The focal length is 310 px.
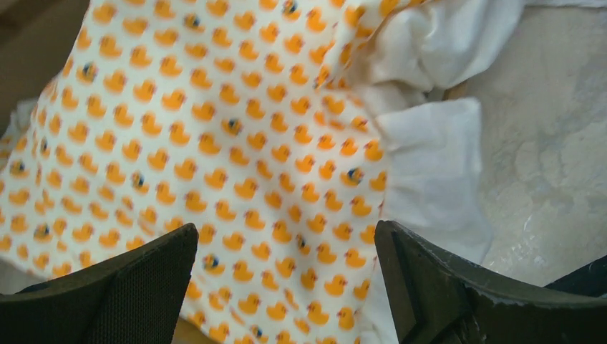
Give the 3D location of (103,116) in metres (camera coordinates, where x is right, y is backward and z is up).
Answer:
(-0.149, -0.222, 0.042)

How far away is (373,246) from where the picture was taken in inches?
9.10

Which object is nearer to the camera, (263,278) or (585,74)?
(263,278)

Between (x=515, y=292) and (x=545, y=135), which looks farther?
(x=545, y=135)

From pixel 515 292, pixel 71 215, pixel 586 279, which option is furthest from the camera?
pixel 586 279

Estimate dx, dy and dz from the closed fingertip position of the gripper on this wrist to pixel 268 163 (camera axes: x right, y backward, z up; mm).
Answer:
(-22, -77, 33)

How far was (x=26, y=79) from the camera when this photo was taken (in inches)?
14.00

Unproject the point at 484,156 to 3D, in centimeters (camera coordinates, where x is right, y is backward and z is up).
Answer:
(19.2, -33.3, 2.0)

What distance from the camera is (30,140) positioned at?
0.274m

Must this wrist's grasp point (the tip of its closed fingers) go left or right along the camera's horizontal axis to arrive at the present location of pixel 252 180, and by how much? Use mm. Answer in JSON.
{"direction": "left", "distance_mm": 33}

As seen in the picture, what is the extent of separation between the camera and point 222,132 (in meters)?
0.219

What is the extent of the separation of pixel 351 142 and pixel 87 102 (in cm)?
19.5

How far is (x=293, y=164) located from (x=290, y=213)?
37mm

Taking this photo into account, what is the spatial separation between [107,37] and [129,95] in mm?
44

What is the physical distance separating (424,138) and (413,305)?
14.8 cm

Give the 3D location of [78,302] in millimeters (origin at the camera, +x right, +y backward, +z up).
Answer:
(-49, -65, -27)

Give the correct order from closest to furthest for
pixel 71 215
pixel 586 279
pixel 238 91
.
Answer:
pixel 238 91 < pixel 71 215 < pixel 586 279

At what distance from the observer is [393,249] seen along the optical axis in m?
0.124

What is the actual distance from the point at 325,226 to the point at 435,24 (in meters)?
0.163

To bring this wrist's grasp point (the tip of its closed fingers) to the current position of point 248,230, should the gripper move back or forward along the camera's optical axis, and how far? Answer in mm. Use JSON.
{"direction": "forward", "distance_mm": 78}

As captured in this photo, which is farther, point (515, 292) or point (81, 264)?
point (81, 264)

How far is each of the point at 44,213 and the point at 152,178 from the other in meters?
0.135

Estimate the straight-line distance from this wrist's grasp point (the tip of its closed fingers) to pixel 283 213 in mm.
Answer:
81

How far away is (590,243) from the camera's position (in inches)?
12.09

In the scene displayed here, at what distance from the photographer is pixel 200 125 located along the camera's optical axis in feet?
0.713

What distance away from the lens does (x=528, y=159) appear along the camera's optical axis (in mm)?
325

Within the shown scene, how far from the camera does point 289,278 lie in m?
0.224
